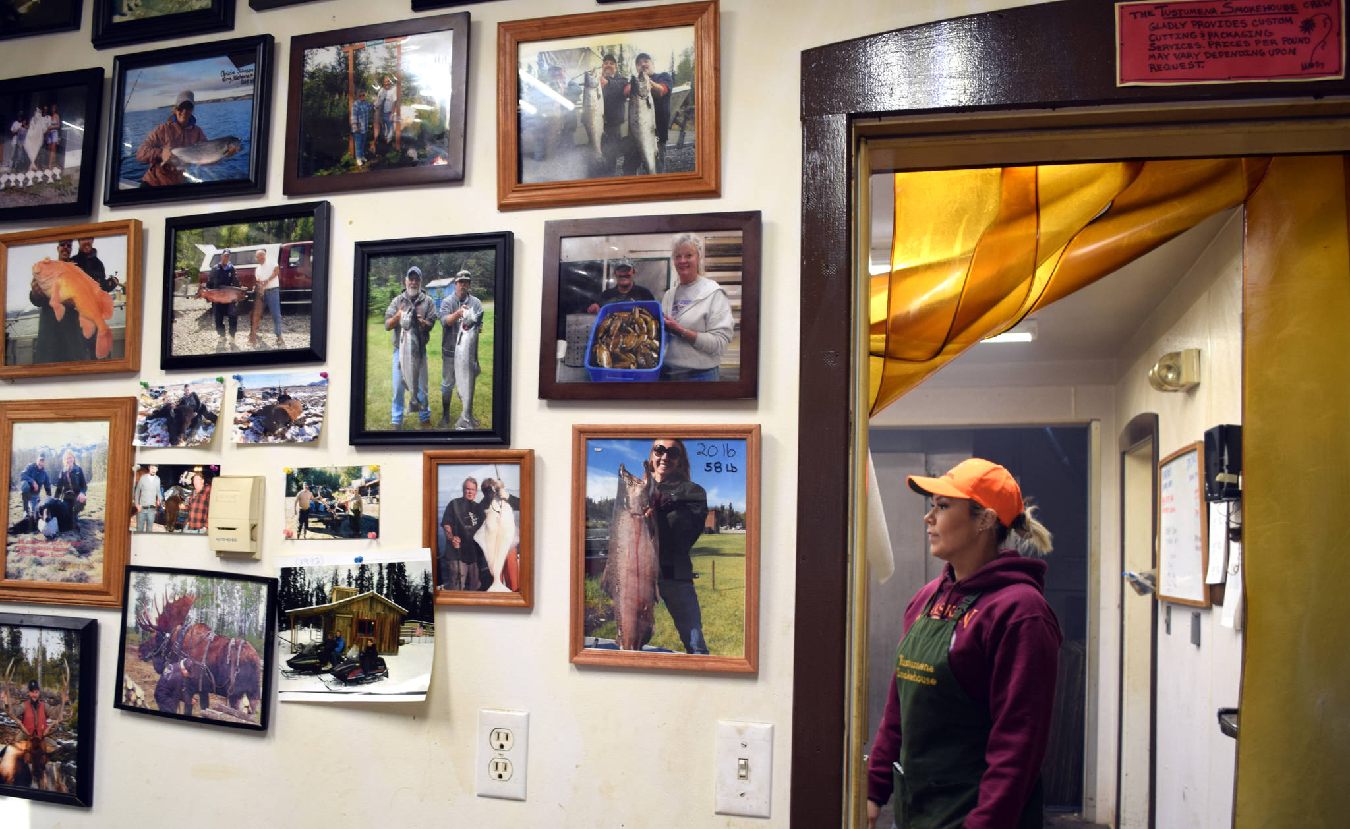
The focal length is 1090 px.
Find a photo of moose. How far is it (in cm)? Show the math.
Location: (198, 646)
Opposite edges: (127, 579), (267, 713)
Size in pixels = √((267 - 127)² + (713 - 579)²) = 194 px
Physical size ≈ 26.6 cm
Distance from the camera = focal length · physical size / size in pixels = 1090 · 26.6 / 194 = 149.5 cm
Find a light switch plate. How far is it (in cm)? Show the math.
Location: (752, 766)
Opposite edges: (743, 814), (744, 723)
Size in pixels = √((744 - 743)² + (814 - 723)²) = 91 px
Physical size ≈ 11.0 cm
Distance from the camera = focal length · physical size / size in pixels = 1090 · 11.0 / 91 = 131.8 cm
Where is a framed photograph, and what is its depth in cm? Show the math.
Location: (666, 547)
Opposite edges: (663, 426), (668, 666)
Size in pixels = √((668 - 663)² + (666 - 426)²) = 240 px
Physical size ≈ 29.7 cm
Distance from the camera = focal length · physical size / size in pixels = 1090 · 29.7 / 240 = 134.9 cm
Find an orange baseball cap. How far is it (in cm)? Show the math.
Location: (976, 487)
Opposite edges: (910, 476), (1021, 497)
Size in pixels = √((1021 - 910)² + (497 - 476)²) = 113 px
Physical size ≈ 26.6 cm
Distance from the camera = focal length · physical size / size in pixels = 1090 · 26.6 / 113 = 256.6 cm
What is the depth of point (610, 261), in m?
1.378
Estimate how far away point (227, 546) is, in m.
1.473
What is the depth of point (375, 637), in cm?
142.6
